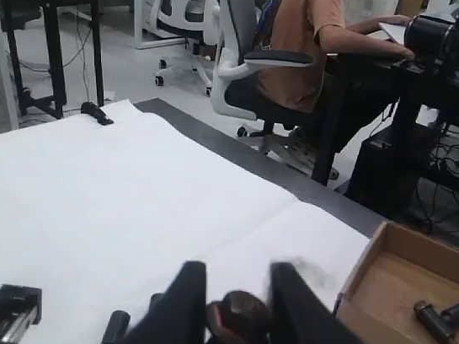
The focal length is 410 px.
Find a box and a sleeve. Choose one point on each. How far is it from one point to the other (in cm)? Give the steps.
Box: at (405, 268), depth ≈ 50.0 cm
Sleeve: at (325, 8), depth ≈ 133.8 cm
Offset across the image ≈ 66.3 cm
Depth offset = 133.8 - 50.0 = 83.8 cm
Straight-line distance = √(offset across the image² + depth offset²) = √(66.3² + 83.8²) = 106.9 cm
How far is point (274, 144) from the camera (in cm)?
201.2
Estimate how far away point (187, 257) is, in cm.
47.0
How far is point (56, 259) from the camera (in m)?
0.45
